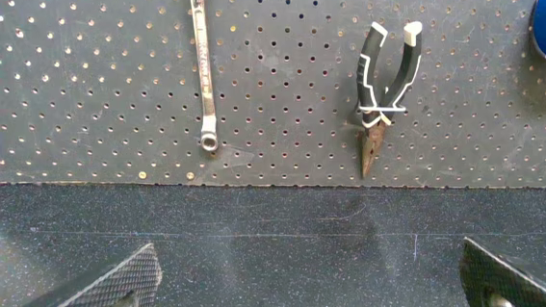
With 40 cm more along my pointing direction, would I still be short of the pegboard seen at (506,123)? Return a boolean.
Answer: False
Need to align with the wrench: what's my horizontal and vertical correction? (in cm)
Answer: Left by 10.6 cm; up by 6.5 cm.
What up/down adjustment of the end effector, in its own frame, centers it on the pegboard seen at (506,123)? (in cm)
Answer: Down by 6.0 cm.
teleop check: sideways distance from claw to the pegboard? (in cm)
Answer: Right by 21.2 cm.
